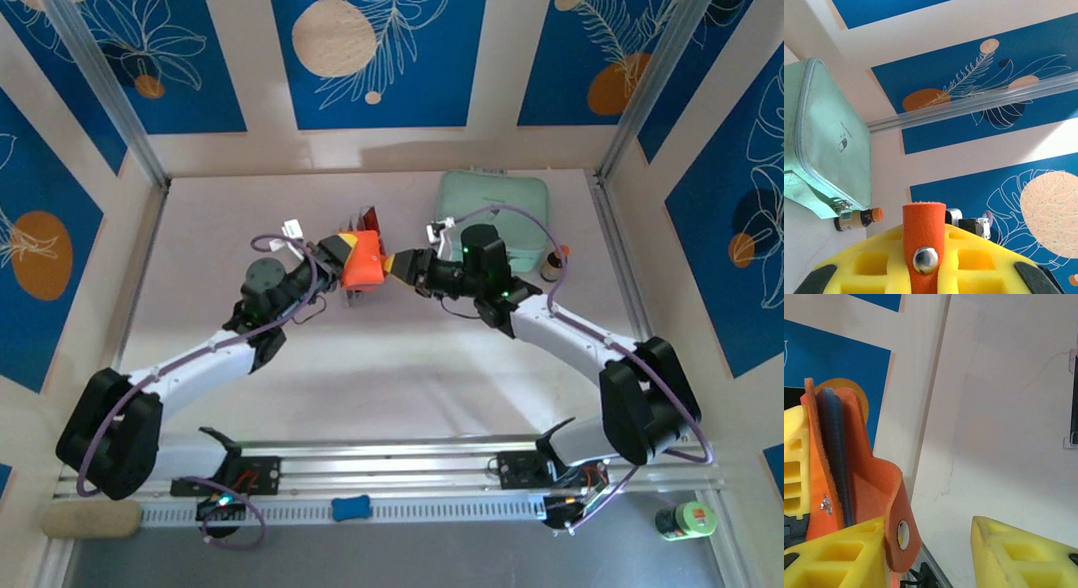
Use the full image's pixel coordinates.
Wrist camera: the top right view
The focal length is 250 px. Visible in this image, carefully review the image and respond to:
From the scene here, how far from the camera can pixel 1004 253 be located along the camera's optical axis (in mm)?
68

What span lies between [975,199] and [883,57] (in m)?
0.476

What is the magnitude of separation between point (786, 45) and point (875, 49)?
189mm

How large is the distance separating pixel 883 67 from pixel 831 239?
0.429 metres

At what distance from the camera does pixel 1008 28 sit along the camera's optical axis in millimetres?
597

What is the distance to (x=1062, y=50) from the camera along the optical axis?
709mm

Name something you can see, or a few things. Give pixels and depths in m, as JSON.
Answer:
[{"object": "metal snap", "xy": [924, 249], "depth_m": 0.060}]

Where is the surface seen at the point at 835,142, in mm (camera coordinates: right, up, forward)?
(-171, 8, 431)

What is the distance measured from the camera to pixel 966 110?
2.815ft

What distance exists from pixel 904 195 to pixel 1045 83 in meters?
0.602

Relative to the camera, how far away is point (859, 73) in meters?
0.632

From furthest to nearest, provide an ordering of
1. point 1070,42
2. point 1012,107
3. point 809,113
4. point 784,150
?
point 1012,107
point 1070,42
point 809,113
point 784,150

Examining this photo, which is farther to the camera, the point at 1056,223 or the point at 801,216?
the point at 1056,223

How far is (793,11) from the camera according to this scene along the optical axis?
44.4cm

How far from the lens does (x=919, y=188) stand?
792 mm

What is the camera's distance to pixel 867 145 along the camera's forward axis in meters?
0.582

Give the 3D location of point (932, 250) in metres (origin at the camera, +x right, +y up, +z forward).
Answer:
(0.000, -0.026, 0.061)
